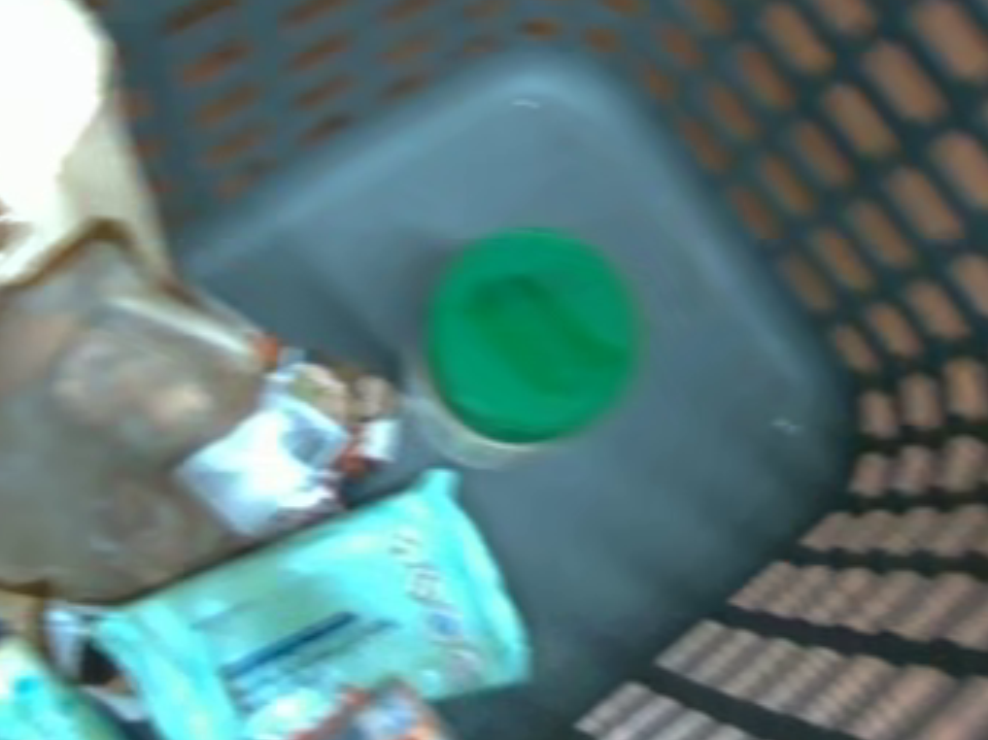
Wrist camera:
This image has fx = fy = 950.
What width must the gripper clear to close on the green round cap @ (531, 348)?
Roughly 6.6 cm.
